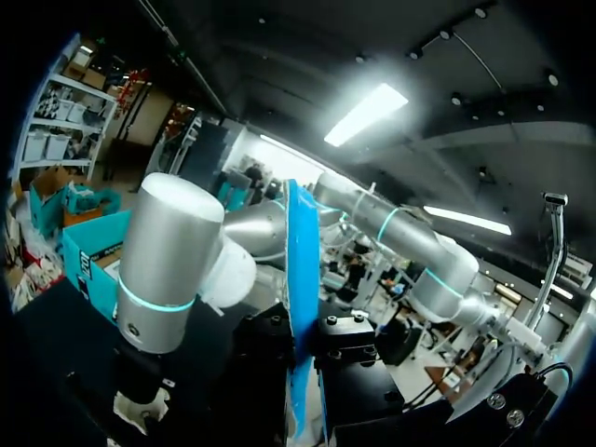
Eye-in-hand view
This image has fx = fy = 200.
[INFO] the spot at pixel column 444, row 132 depth value: 1.84 metres
[INFO] depth of the spot at pixel column 427, row 142: 2.31 metres
[INFO] the spot at pixel column 268, row 156 depth: 4.54 metres
[INFO] the spot at pixel column 293, row 131 depth value: 4.48 metres
[INFO] the spot at pixel column 197, row 256 distance to camera: 0.15 metres
[INFO] closer: the spot at pixel column 367, row 80 or the spot at pixel column 464, row 173: the spot at pixel column 367, row 80
